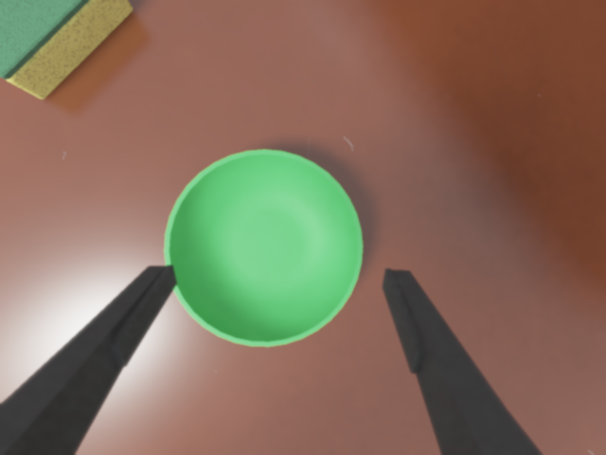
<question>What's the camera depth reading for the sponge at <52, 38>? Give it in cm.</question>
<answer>19.8</answer>
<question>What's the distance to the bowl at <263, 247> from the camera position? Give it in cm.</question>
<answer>24.2</answer>
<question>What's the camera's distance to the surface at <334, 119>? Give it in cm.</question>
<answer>25.0</answer>
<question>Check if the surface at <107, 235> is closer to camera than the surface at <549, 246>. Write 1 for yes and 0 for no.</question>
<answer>1</answer>
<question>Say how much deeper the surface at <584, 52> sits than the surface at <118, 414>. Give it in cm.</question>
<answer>3.9</answer>
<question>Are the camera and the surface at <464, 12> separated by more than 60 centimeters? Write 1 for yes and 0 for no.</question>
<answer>0</answer>
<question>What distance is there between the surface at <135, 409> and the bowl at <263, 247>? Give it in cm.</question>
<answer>16.2</answer>
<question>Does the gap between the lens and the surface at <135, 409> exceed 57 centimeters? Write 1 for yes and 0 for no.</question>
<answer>0</answer>
